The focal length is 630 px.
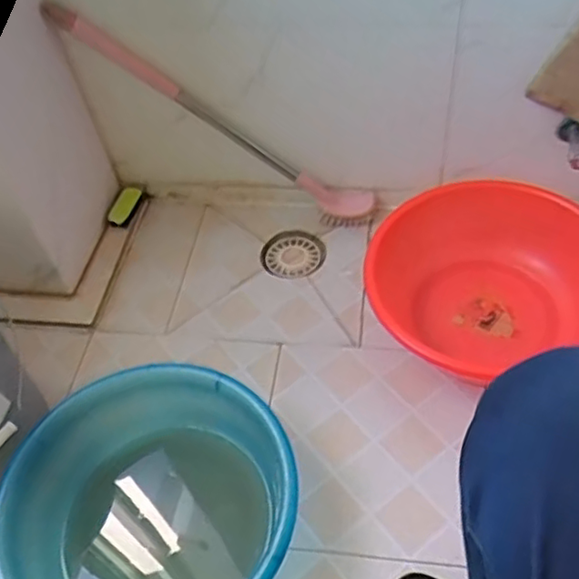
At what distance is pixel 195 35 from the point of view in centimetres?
88.5

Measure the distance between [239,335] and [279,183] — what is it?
26.6 centimetres

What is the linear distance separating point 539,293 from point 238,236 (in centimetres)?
47.8

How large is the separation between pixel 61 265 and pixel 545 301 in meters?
0.72

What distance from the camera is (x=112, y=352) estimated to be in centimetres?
95.0

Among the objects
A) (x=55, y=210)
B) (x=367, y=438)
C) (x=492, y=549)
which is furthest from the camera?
(x=55, y=210)

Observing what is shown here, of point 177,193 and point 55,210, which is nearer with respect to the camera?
point 55,210

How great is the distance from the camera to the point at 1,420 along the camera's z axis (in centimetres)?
74.3

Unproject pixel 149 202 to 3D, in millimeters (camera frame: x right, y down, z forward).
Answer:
(-244, -152, 1118)

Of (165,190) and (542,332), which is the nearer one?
(542,332)

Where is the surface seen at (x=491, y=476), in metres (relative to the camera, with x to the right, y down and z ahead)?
(0.124, 0.115, 0.384)

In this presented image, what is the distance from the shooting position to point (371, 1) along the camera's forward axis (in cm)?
95.6

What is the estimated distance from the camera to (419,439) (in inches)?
32.55

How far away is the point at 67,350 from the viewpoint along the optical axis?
0.95 m

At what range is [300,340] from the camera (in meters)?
0.94

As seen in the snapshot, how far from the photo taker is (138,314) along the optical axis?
98.0 cm

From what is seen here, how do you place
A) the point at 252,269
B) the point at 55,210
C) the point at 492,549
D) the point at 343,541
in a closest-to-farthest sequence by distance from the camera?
the point at 492,549 < the point at 343,541 < the point at 55,210 < the point at 252,269

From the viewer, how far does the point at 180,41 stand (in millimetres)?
889

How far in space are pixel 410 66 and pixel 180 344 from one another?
557 mm

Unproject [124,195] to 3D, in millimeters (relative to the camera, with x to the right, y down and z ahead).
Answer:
(-278, -158, 1077)

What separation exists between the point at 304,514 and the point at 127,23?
68.7 cm

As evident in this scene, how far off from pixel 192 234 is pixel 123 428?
411 mm

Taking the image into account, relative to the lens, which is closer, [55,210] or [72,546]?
[72,546]
